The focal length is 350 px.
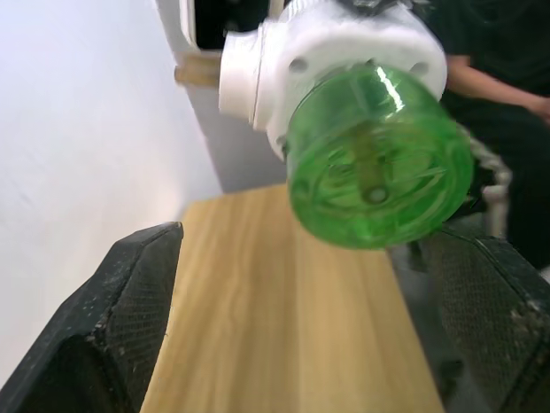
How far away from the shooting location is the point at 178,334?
1.179 feet

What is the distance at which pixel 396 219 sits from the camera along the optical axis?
3.63 inches

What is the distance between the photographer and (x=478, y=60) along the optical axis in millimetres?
926

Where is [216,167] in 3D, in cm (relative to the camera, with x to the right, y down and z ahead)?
(-14.2, -9.5, 83.9)

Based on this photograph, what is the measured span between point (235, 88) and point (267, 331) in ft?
0.914

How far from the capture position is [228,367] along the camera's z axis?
31.2 cm

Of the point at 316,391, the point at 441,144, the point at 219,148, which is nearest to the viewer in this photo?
the point at 441,144

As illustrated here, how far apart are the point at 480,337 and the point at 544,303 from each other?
1.7cm

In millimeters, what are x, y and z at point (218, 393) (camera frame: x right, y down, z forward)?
(-48, 157, 292)

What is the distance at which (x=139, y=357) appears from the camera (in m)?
0.069

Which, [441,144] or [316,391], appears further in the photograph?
[316,391]

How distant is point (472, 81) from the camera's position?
3.029 ft

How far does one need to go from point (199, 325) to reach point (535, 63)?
3.477ft

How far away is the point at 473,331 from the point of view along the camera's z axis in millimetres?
77

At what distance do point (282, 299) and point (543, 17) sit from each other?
1007mm

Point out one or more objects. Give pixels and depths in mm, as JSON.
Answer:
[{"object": "bottle", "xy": [377, 159], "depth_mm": 81}]

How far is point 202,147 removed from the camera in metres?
0.779

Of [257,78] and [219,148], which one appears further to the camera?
[219,148]
